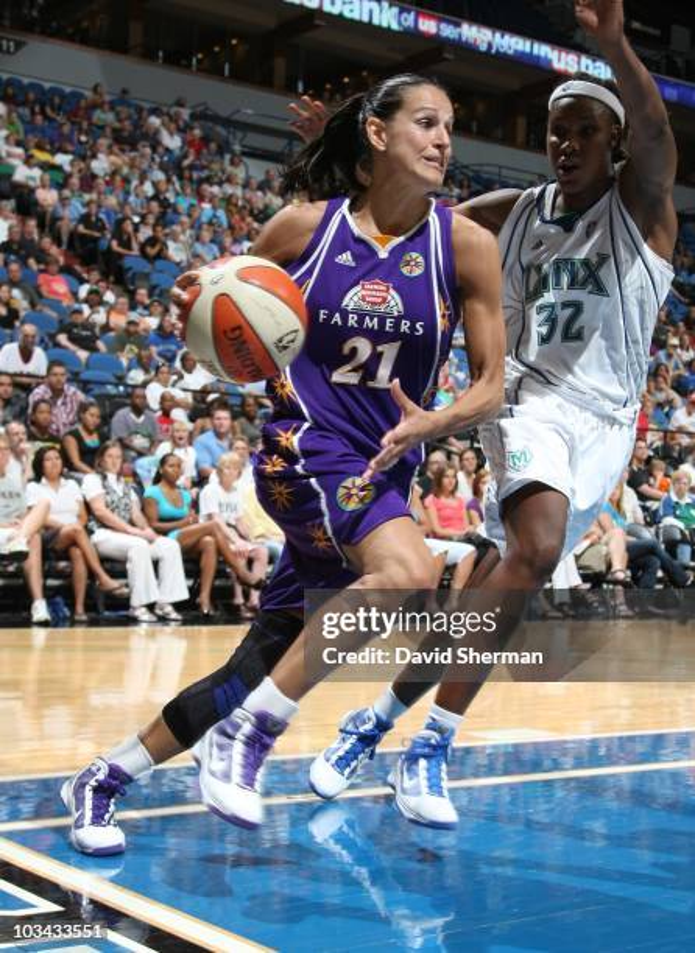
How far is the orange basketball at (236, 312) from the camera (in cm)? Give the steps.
Edges: (244, 255), (244, 385)
Physical span ≈ 30.3 cm
Span in the image = 385 − 255 = 130 px
Focal length ≈ 1270 px
Distance = focal length × physical span ÷ span in the image = 1270 × 30.3 ÷ 130 = 296.0 cm
